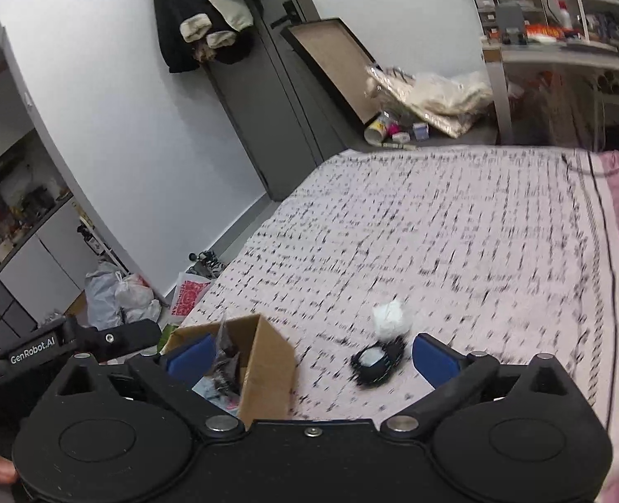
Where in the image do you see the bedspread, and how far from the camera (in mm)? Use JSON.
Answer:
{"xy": [449, 219], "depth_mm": 449}

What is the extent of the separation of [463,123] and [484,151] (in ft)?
0.800

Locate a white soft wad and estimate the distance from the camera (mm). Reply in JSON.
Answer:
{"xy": [391, 316], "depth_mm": 327}

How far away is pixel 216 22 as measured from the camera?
0.958m

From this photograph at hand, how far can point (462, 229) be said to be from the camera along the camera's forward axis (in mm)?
419

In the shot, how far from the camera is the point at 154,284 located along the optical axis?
4.440ft

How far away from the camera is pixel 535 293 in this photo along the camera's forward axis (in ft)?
0.892

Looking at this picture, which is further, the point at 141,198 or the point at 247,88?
the point at 247,88

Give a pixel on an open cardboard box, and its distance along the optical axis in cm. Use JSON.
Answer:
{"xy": [267, 360], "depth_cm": 30.5}

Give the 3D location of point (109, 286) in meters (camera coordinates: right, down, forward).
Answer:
(-1.011, 0.170, 1.308)

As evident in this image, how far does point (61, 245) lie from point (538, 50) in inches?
107.74

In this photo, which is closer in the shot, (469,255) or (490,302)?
(490,302)

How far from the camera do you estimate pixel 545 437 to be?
1.53 inches

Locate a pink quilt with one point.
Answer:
(615,184)

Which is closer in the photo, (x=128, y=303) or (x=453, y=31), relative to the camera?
(x=453, y=31)

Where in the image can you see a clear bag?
(226, 366)

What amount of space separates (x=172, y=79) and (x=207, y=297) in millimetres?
1298

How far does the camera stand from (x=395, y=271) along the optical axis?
16.34 inches

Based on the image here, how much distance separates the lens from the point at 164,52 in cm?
110.0

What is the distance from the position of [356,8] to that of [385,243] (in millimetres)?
971

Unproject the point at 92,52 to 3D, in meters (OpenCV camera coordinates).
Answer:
(-0.980, -0.907, 0.903)

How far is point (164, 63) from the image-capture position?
47.22 inches
